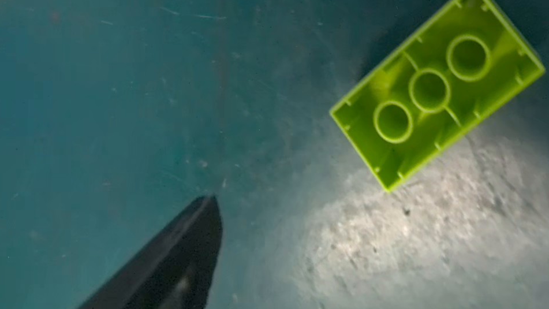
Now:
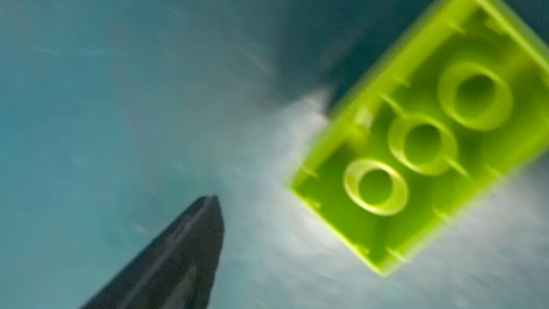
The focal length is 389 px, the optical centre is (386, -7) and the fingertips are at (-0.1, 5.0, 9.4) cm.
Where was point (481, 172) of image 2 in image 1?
[469, 116]
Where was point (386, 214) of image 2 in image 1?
[396, 143]
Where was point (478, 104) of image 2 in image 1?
[471, 65]
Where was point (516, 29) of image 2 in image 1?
[500, 11]
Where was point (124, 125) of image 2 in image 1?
[212, 74]
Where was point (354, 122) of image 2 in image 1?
[385, 74]
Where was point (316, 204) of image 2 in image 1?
[349, 128]
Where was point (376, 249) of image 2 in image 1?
[387, 171]
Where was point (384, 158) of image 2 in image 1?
[402, 99]
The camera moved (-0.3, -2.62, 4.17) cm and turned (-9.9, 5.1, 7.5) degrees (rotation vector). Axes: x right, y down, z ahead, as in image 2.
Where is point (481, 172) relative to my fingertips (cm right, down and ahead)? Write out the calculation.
In image 1: (469, 116)
Lens distortion: small
With the camera's turn undone = (469, 116) rotated by (9.9, -5.1, -7.5) degrees = (441, 35)
Shift in y = 35 - 172 = -137 px
Pixels from centre = 35 - (-7) = 42 px
Depth = (focal length × move down - pixels from centre × move ahead) / shift = (389 × (-2.62) - 42 × 4.17) / (-137) = (-1019.18 - 175.14) / (-137) = -1194.32 / (-137) = 8.7 cm
Right of the camera ≈ 2.1 cm
Down from the camera ≈ 3.8 cm
From the fingertips = (right, down, depth) - fingertips = (2.1, 3.8, 8.7) - (-0.1, 5.0, 9.4) = (2.2, -1.2, -0.7) cm
If I closed now, would that point be between the fingertips? maybe
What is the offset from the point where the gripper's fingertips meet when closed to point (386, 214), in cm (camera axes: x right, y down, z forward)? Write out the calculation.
In image 1: (396, 143)
Lens distortion: small
With the camera's turn undone = (396, 143) rotated by (9.9, -5.1, -7.5) degrees = (376, 70)
Shift in y = 70 - 214 = -144 px
Pixels from centre = 70 - (-7) = 77 px
Depth = (focal length × move down - pixels from centre × move ahead) / shift = (389 × (-2.62) - 77 × 4.17) / (-144) = (-1019.18 - 321.09) / (-144) = -1340.27 / (-144) = 9.3 cm
Right of the camera ≈ 0.0 cm
Down from the camera ≈ 5.0 cm
From the fingertips = (right, down, depth) - fingertips = (0.0, 5.0, 9.3) - (-0.1, 5.0, 9.4) = (0.1, 0.0, -0.1) cm
If I closed now, would that point be between the fingertips? yes
